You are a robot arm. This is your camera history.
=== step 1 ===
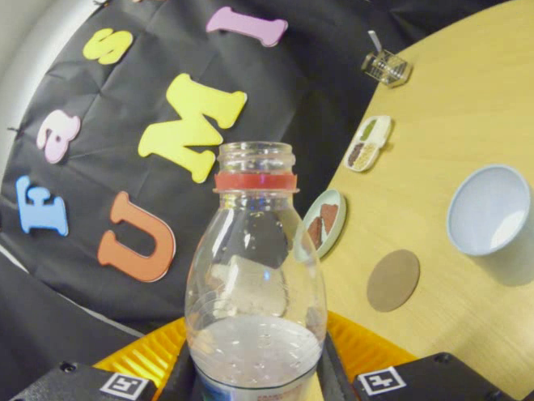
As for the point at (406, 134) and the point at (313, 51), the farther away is the point at (313, 51).
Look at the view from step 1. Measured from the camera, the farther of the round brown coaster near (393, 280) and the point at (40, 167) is the point at (40, 167).
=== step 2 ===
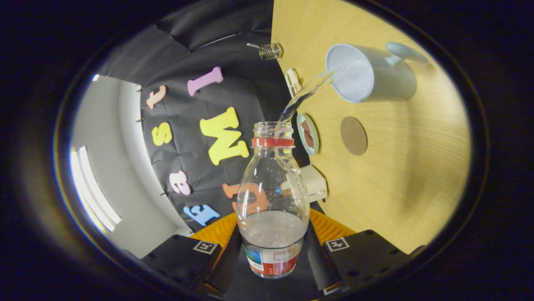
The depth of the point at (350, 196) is 0.360 metres.
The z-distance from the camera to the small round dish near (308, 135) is 0.520 metres.
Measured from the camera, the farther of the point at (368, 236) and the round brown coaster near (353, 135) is the round brown coaster near (353, 135).
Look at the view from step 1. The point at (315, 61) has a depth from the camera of 0.784 metres.
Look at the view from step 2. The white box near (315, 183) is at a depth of 0.530 metres.
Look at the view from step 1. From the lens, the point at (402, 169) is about 0.446 metres away.
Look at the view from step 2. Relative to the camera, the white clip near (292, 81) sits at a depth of 0.492 metres.
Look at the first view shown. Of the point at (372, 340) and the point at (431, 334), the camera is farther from the point at (431, 334).
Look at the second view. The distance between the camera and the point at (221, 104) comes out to 0.778 metres.
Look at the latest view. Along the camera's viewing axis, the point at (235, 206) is 0.958 metres out.
